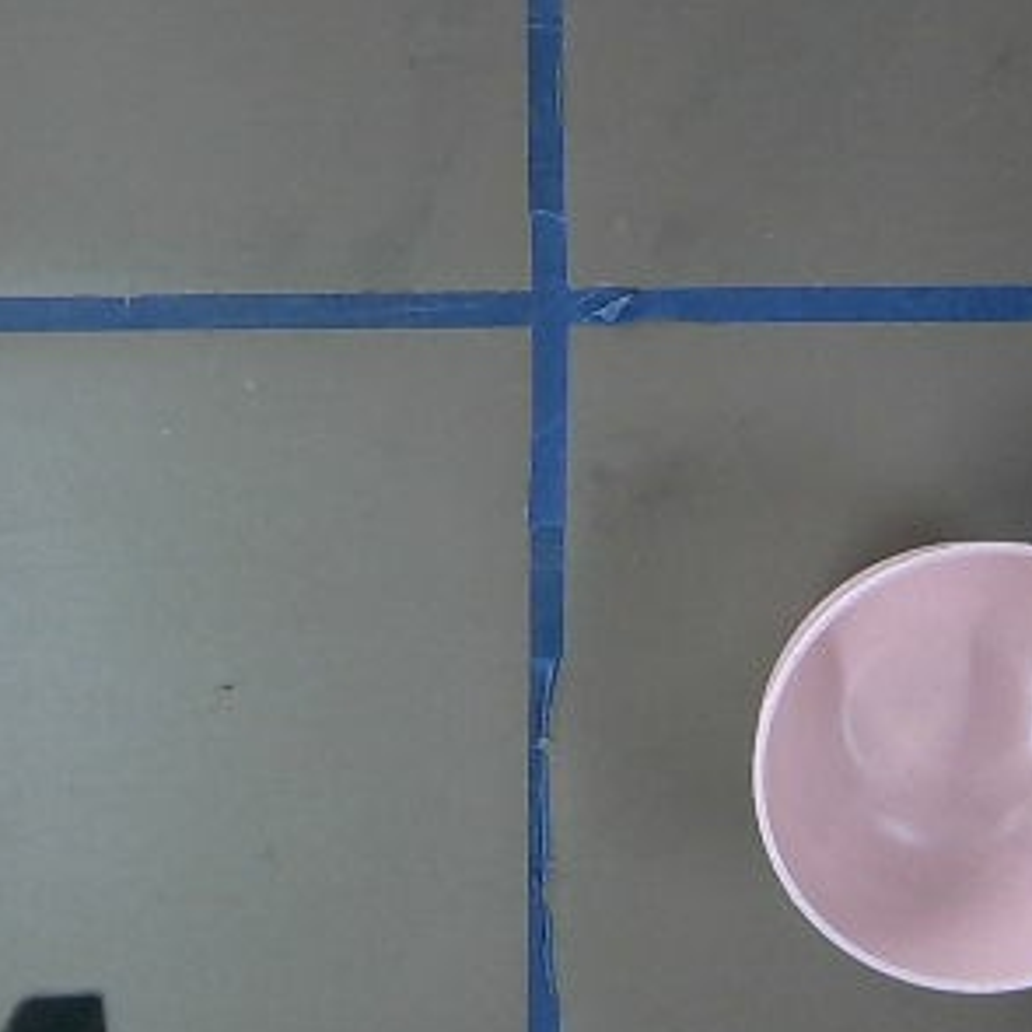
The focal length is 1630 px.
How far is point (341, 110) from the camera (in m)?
0.45
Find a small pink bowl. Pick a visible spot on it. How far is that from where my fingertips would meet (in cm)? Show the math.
Where the fingertips would meet: at (593, 1024), depth ≈ 16.0 cm
Small pink bowl: at (991, 750), depth ≈ 46.8 cm
Forward = object depth - fingertip depth = 46.8 - 16.0 = 30.8 cm
Right of the fingertips ≈ 13.8 cm
Down from the fingertips ≈ 3.2 cm
Total distance = √(forward² + right² + down²) = √(30.8² + 13.8² + 3.2²) = 33.9 cm
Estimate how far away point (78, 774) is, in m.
0.47
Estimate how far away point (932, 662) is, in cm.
46.5
